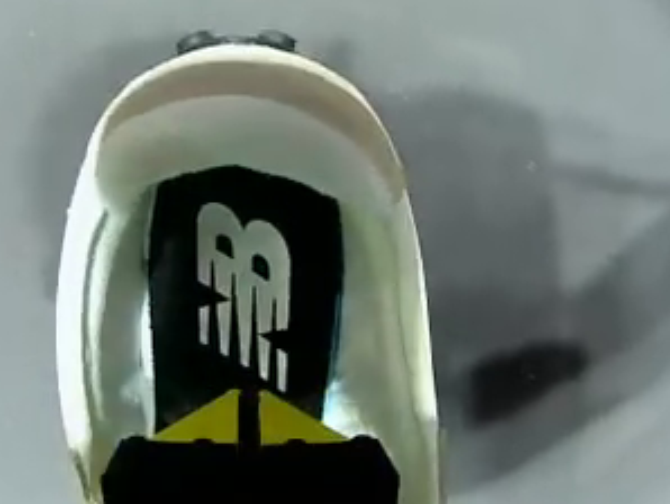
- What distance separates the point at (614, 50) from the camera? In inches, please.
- 8.4 in.
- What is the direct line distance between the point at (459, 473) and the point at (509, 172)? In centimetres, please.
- 14.6 cm.
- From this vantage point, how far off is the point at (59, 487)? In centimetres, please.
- 17.2 cm.
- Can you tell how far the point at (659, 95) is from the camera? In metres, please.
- 0.223 m.
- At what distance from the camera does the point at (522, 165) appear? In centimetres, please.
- 20.4 cm.
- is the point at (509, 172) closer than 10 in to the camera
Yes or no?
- Yes.
